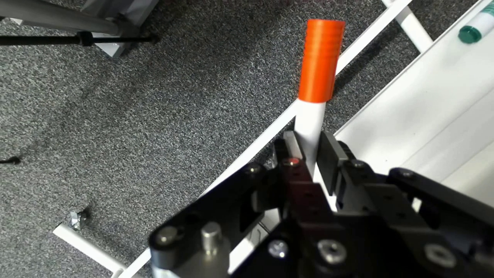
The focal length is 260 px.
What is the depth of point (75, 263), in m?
1.103
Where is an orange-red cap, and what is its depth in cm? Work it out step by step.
Position in the image: (325, 30)
Opposite edges: (315, 102), (326, 20)
Apparent span = √((326 − 315)² + (102 − 20)²) = 83 px
Actual span ≈ 4.5 cm
Depth = focal length × actual span / apparent span = 260 × 4.5 / 83 = 14.1 cm
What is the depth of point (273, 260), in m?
0.078
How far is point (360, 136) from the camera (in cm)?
26.0
